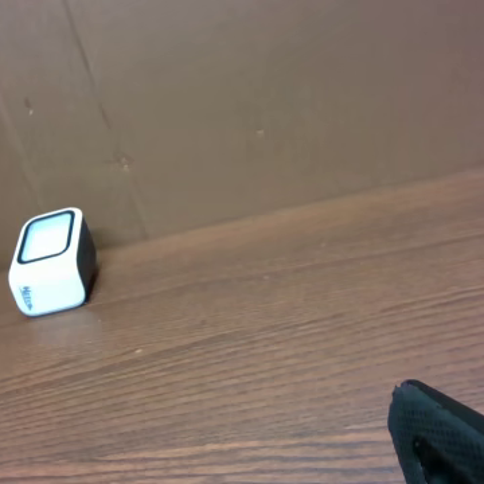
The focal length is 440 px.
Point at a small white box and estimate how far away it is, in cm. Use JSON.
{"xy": [51, 270], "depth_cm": 52.1}
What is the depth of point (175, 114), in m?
0.586
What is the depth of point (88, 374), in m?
0.417
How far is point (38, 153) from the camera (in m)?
0.631
